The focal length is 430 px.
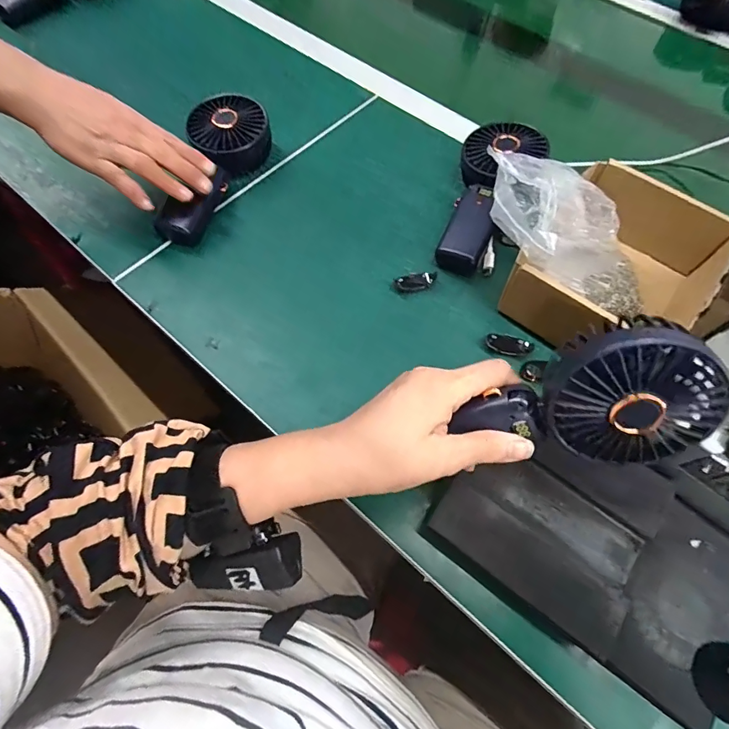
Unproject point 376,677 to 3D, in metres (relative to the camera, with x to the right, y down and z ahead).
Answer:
(0.010, 0.267, 0.368)

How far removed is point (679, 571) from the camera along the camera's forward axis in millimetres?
315

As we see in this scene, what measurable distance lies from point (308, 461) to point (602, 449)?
0.565ft

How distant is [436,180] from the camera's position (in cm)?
46.8

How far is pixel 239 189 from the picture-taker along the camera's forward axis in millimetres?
493

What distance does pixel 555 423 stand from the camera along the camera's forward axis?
0.25 meters

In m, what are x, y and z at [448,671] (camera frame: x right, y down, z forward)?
(0.100, 0.365, 0.514)

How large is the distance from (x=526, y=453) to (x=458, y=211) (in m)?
0.27

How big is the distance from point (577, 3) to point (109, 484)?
1078mm

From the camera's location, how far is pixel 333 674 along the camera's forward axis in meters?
0.35

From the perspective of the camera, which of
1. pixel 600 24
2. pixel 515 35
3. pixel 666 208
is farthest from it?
pixel 515 35

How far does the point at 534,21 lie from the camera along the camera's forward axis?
2.963 ft

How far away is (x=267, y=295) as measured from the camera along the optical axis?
0.43m

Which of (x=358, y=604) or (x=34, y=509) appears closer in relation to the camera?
(x=34, y=509)

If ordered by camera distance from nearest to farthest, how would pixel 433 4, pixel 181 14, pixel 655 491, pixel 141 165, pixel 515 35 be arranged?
pixel 655 491
pixel 141 165
pixel 181 14
pixel 433 4
pixel 515 35

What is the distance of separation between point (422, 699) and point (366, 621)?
94 millimetres

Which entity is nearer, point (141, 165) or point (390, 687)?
point (390, 687)

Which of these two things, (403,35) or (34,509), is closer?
(34,509)

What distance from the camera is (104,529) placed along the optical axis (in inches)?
9.89

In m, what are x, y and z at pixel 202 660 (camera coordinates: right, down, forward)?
(-0.111, 0.203, 0.296)

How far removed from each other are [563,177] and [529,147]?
97 mm

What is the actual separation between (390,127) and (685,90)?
0.57 meters

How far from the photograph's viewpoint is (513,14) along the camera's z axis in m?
0.91
